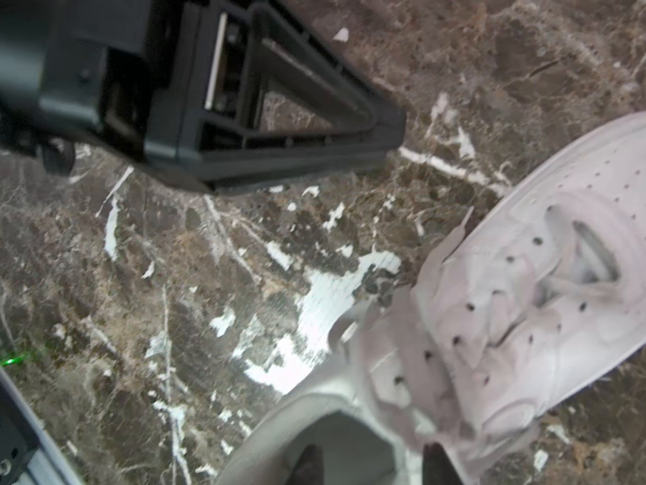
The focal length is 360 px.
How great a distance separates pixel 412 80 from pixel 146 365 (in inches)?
11.64

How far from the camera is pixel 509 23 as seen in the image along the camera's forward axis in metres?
0.212

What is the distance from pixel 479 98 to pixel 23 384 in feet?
1.521

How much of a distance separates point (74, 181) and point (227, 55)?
0.296 meters

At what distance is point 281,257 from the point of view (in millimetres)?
271

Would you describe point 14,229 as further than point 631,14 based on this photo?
Yes

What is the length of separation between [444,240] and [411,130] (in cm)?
7.4

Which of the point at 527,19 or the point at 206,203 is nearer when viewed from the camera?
the point at 527,19

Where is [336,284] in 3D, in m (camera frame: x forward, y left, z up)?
(0.253, -0.011, -0.028)

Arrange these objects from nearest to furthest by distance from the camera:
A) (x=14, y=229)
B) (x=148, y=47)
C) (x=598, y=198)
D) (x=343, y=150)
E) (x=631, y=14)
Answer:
(x=148, y=47), (x=343, y=150), (x=598, y=198), (x=631, y=14), (x=14, y=229)

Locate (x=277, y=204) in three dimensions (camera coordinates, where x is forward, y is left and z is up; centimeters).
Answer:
(27.4, 3.1, 2.5)

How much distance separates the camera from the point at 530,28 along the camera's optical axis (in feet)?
0.679

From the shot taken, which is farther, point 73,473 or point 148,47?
point 73,473

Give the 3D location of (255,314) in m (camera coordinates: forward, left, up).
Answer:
(0.278, 0.049, -0.051)

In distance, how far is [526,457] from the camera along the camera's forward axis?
0.652ft

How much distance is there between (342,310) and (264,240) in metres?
0.076

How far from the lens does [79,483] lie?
0.348 m

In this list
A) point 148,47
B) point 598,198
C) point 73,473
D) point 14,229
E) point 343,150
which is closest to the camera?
point 148,47

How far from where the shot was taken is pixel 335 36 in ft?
0.849

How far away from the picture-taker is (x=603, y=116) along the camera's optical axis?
0.622 ft

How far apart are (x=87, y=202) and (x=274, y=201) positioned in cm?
18.7

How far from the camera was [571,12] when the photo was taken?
198 millimetres

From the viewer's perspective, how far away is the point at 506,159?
0.210m
